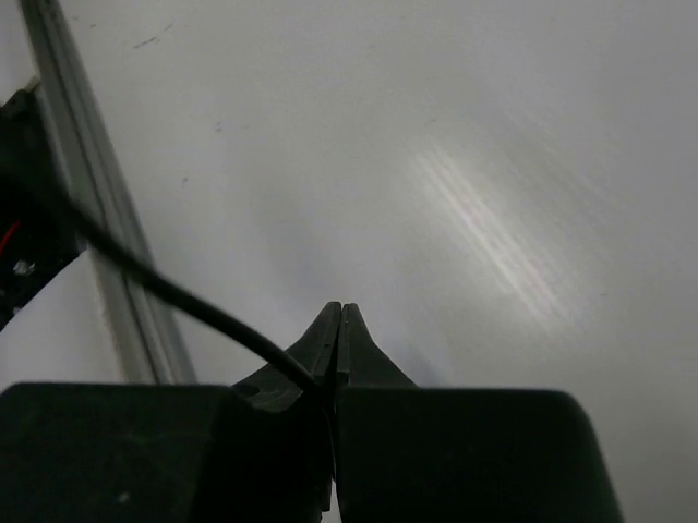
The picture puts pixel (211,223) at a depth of 257 millimetres.
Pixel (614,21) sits 183 millimetres from the camera.
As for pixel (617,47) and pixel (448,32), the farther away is pixel (448,32).
